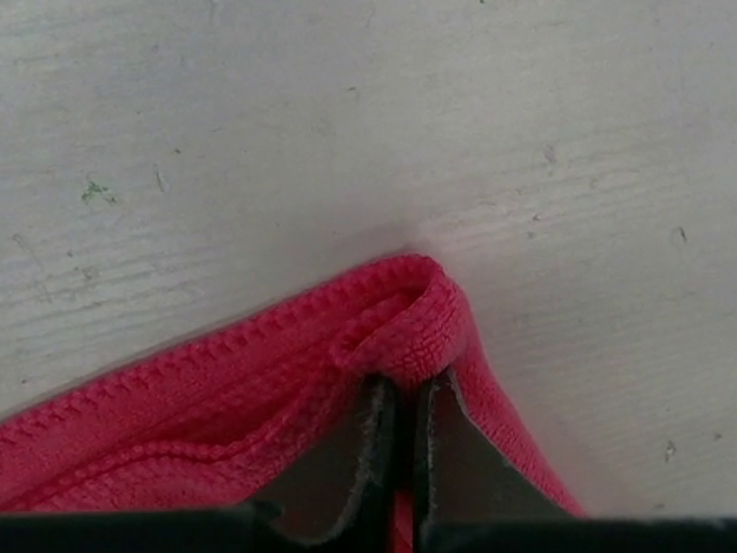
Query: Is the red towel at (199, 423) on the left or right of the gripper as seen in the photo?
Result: left
